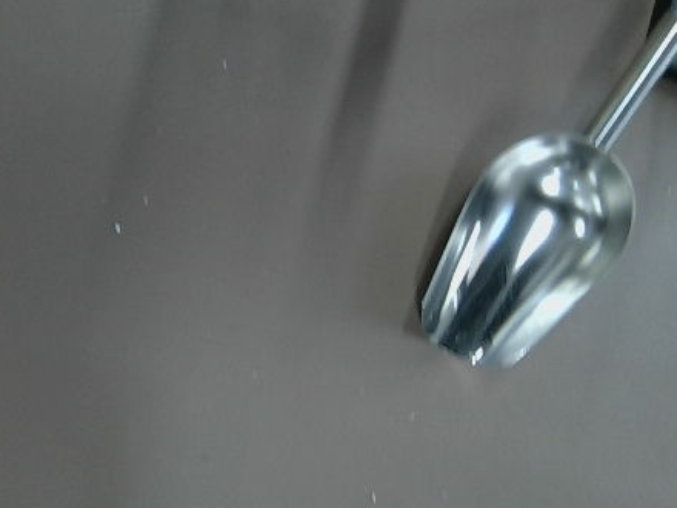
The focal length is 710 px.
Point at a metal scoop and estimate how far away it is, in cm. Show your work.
Pixel: (542, 227)
Edge pixels: (520, 141), (627, 237)
Apparent size = √((627 − 520)² + (237 − 141)²) = 144 px
Real size ≈ 8.8 cm
Depth = focal length × real size / apparent size = 710 × 8.8 / 144 = 43.4 cm
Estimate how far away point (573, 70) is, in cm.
46.4
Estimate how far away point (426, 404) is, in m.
0.446
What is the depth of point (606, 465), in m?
0.462
